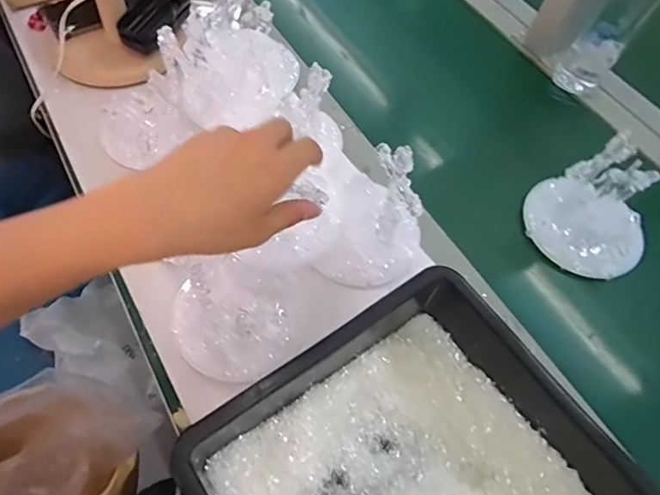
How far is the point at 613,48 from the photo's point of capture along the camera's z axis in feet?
2.181

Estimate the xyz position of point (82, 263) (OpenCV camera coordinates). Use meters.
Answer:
(-0.151, 0.009, 0.301)

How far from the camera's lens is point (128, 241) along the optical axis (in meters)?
0.308

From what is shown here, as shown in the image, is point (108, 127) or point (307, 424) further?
point (108, 127)

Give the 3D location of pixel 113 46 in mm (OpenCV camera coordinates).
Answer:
(-284, -263, 636)

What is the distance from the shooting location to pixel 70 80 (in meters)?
0.631

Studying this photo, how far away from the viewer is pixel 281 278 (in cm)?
49.5

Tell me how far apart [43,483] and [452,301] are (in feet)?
1.512

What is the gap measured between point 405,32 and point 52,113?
0.819 meters

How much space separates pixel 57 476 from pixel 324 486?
306 millimetres

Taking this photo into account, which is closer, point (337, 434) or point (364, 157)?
point (337, 434)

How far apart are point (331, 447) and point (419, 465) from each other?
0.250ft

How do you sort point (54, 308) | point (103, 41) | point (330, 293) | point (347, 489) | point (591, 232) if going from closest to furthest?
point (347, 489)
point (330, 293)
point (591, 232)
point (103, 41)
point (54, 308)

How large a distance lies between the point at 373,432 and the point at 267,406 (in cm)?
9.8

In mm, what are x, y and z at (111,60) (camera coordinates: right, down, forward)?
(-287, -245, 636)

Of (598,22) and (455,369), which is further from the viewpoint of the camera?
(598,22)

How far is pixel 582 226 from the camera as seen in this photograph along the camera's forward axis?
0.579m

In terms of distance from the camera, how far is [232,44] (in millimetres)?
591

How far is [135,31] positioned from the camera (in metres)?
0.632

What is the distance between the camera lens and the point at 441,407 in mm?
463

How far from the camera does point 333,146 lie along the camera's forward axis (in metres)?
0.606

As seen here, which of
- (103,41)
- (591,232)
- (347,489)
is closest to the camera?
(347,489)

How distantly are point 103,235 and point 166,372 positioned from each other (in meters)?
0.211
